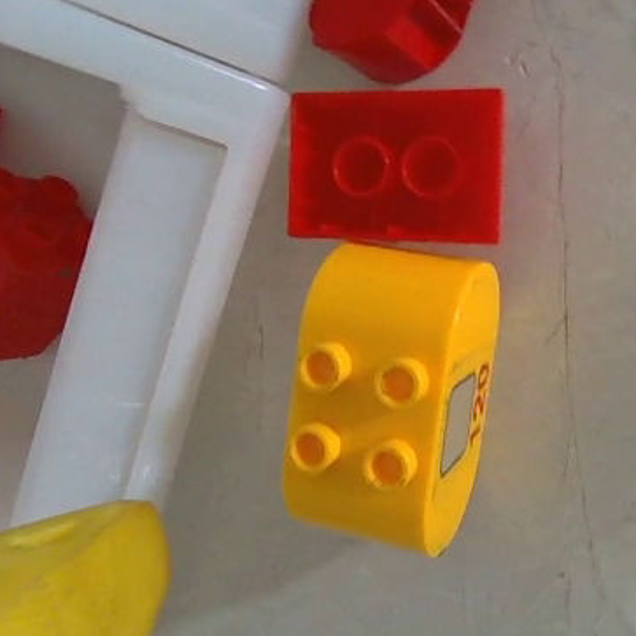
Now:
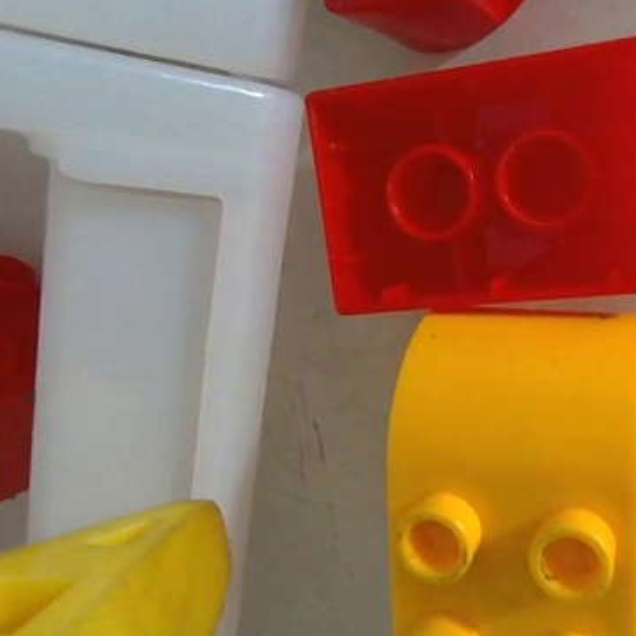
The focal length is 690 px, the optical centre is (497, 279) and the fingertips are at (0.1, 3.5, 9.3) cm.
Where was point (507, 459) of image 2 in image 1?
[373, 323]
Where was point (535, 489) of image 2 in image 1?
[386, 343]
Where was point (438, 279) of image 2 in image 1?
[356, 222]
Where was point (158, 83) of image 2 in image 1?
[204, 70]
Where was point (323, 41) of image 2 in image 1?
[313, 66]
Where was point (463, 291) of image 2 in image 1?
[370, 231]
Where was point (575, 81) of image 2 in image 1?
[454, 111]
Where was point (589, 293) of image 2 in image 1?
[445, 240]
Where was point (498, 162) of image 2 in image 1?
[404, 153]
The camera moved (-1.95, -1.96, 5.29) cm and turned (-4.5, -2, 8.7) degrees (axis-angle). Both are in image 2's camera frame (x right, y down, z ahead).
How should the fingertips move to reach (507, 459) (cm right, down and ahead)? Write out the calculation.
Same point in image 1: (373, 323)
Lens distortion: small
With the camera's turn undone = (373, 323) rotated by (4.5, 2, -8.7) degrees = (402, 285)
Shift in y = 285 - 459 = -174 px
Pixels from centre = 285 - 279 = 6 px
Depth = (focal length · move down - pixels from centre · move ahead) / shift = (690 · (-1.96) - 6 · 5.29) / (-174) = (-1352.4 - 31.74) / (-174) = -1384.14 / (-174) = 8.0 cm
Right of the camera = (x - centre x) · depth / focal length = (507 - 497) · 8.0 / 690 = 0.1 cm
Down from the camera = (y - centre y) · depth / focal length = (459 - 279) · 8.0 / 690 = 2.1 cm
Offset = (right, down, depth) - fingertips = (0.1, 2.1, 8.0) - (0.1, 3.5, 9.3) = (0.0, -1.4, -1.3) cm
If I closed now, would that point be between the fingertips? no
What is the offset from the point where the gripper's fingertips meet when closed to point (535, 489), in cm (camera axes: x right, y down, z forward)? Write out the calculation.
Same point in image 1: (386, 343)
Lens distortion: small
With the camera's turn undone = (386, 343) rotated by (4.5, 2, -8.7) degrees = (418, 303)
Shift in y = 303 - 489 = -186 px
Pixels from centre = 303 - 279 = 24 px
Depth = (focal length · move down - pixels from centre · move ahead) / shift = (690 · (-1.96) - 24 · 5.29) / (-186) = (-1352.4 - 126.96) / (-186) = -1479.36 / (-186) = 8.0 cm
Right of the camera = (x - centre x) · depth / focal length = (535 - 497) · 8.0 / 690 = 0.4 cm
Down from the camera = (y - centre y) · depth / focal length = (489 - 279) · 8.0 / 690 = 2.4 cm
Offset = (right, down, depth) - fingertips = (0.4, 2.4, 8.0) - (0.1, 3.5, 9.3) = (0.3, -1.1, -1.3) cm
If I closed now, would that point be between the fingertips? maybe
